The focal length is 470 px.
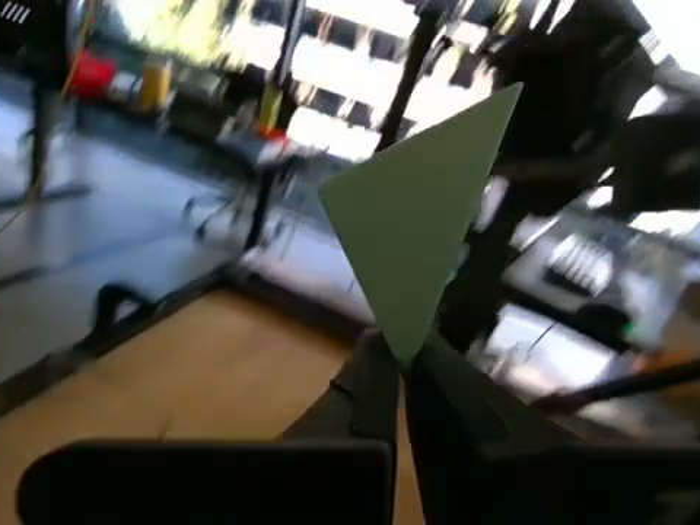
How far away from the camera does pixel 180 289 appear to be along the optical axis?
2.184 feet

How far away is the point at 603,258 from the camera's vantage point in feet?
4.197

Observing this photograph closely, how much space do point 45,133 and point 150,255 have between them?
0.843 m

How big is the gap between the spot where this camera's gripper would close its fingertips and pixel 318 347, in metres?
0.574

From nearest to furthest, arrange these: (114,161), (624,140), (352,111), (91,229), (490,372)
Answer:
(624,140), (490,372), (91,229), (352,111), (114,161)

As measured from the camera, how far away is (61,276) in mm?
2118

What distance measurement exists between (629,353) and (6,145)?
3787mm

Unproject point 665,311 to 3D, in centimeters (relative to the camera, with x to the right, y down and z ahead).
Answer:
(191.1, 29.6, 279.8)

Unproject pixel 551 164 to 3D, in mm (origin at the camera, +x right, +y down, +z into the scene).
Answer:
(132, -64, 305)

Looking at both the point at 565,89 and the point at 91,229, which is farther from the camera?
the point at 91,229

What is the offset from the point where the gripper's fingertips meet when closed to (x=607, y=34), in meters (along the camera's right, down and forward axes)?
(0.161, -0.173, 0.202)

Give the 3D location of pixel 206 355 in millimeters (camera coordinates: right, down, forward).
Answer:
(-176, 114, 580)

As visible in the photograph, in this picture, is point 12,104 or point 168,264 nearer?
point 168,264

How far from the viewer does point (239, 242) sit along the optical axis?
117.84 inches

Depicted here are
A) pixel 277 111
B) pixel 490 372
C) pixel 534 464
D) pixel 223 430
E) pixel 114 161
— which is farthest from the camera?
pixel 114 161

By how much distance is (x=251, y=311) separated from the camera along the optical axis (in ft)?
2.302

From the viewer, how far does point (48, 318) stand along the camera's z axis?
6.047 ft

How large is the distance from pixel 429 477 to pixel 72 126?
4312 millimetres

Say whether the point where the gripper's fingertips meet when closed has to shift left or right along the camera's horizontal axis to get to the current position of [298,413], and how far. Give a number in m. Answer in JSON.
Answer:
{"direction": "left", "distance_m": 0.071}

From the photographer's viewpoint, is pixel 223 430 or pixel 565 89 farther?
pixel 223 430

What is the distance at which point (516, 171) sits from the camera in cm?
31.5

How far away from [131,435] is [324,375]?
24.5 centimetres

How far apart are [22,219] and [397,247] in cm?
292.1

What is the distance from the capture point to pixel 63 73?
6.400 ft

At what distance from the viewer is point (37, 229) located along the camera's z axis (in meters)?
2.413

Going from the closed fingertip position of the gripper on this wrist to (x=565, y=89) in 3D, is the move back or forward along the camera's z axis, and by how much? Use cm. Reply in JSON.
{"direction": "forward", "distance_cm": 19.1}

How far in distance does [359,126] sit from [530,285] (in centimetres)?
247.4
